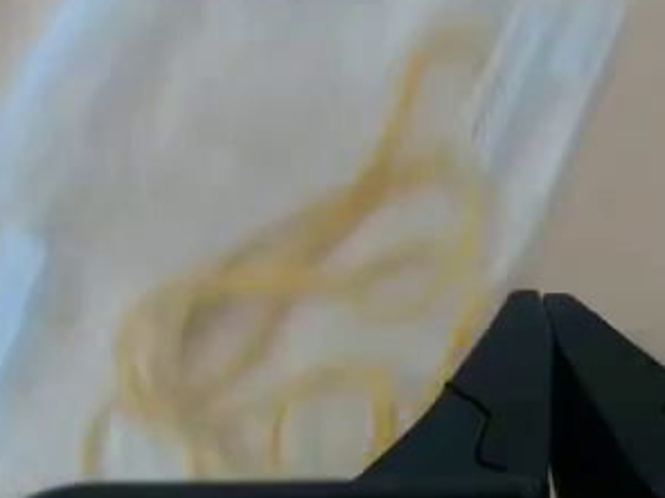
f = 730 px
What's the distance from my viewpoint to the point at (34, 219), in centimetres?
Close to 21.0 cm.
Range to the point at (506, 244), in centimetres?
Somewhere near 15.6 cm.
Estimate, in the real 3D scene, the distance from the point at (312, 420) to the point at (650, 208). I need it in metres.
I get 0.086 m.
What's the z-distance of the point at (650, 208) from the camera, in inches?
About 5.7 in.
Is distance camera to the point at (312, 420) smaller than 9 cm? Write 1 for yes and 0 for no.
0
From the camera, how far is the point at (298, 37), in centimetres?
19.0 cm or so.
